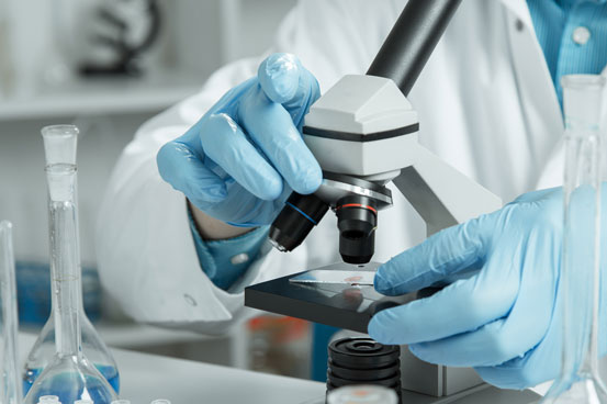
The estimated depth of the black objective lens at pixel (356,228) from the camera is 30.6 inches.
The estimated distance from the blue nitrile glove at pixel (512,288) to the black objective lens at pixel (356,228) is 3.6 inches.
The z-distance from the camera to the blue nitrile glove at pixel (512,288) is 30.7 inches.
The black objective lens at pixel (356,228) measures 0.8 inches across.
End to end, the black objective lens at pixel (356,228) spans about 1.5 inches.
